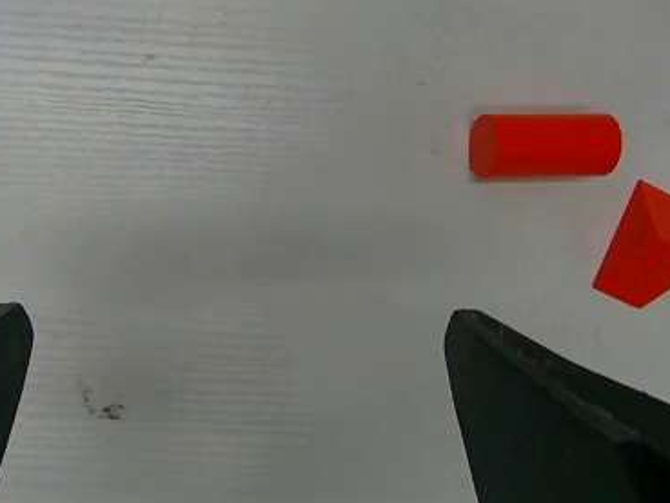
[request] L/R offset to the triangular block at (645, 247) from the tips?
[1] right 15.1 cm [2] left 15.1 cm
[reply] [1]
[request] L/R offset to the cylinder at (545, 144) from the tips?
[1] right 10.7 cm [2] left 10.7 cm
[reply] [1]
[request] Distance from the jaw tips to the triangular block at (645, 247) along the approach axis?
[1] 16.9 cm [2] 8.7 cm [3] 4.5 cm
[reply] [2]
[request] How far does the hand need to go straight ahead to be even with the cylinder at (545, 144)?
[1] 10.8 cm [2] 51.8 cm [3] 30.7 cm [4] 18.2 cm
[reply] [1]
